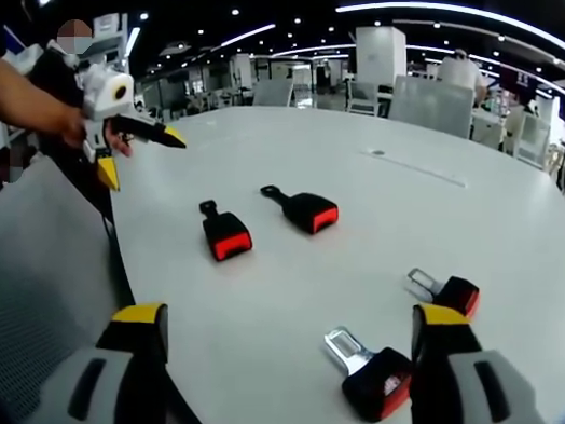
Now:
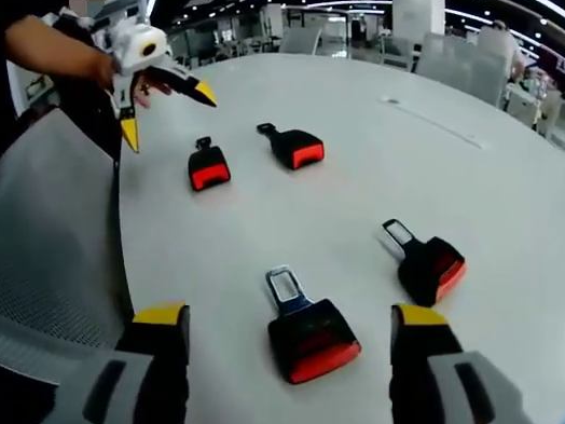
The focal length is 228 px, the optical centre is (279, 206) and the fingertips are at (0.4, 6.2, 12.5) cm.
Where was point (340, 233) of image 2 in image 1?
[372, 289]
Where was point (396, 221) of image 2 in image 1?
[417, 270]
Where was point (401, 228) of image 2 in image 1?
[423, 275]
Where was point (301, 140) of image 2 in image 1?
[316, 205]
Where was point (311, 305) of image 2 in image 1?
[375, 355]
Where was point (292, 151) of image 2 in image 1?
[312, 217]
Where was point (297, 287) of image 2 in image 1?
[357, 342]
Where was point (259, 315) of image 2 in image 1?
[326, 375]
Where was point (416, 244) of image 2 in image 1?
[438, 286]
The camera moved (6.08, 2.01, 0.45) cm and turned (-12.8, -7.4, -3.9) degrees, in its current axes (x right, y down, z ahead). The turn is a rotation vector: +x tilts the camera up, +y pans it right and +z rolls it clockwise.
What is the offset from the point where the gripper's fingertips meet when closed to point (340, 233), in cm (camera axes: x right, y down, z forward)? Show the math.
Match in image 1: (372, 289)
Lens distortion: too large to triangulate
Depth: about 20.4 cm
Right of the camera: about 5.6 cm
Down from the camera: about 2.5 cm
Offset = (right, down, depth) - fingertips = (5.6, 2.5, 20.4) - (0.4, 6.2, 12.5) = (5.2, -3.7, 7.9) cm
Between the fingers? no
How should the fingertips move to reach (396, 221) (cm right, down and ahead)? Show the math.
Match in image 1: (417, 270)
Lens distortion: too large to triangulate
Depth: about 19.0 cm
Right of the camera: about 10.8 cm
Down from the camera: about 1.4 cm
Offset = (right, down, depth) - fingertips = (10.8, 1.4, 19.0) - (0.4, 6.2, 12.5) = (10.4, -4.8, 6.5) cm
Between the fingers? no
